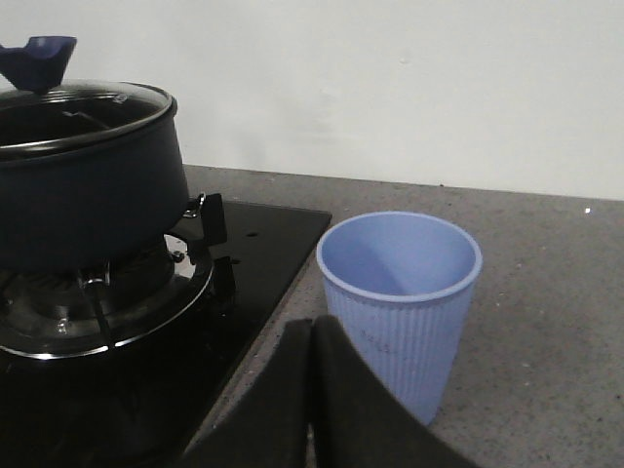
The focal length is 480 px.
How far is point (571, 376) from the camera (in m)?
0.301
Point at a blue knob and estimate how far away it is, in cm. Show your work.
Location: (38, 58)
Opposite edges: (38, 36), (38, 93)
Apparent size = 93 - 36 = 57 px
Actual size ~ 3.8 cm
Distance = focal length * actual size / apparent size = 480 * 3.8 / 57 = 32.0 cm
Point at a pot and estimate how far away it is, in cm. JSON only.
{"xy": [88, 196], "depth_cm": 29.8}
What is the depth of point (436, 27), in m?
0.469
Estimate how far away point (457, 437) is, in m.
0.267
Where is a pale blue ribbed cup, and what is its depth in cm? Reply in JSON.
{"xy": [401, 301], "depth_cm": 20.9}
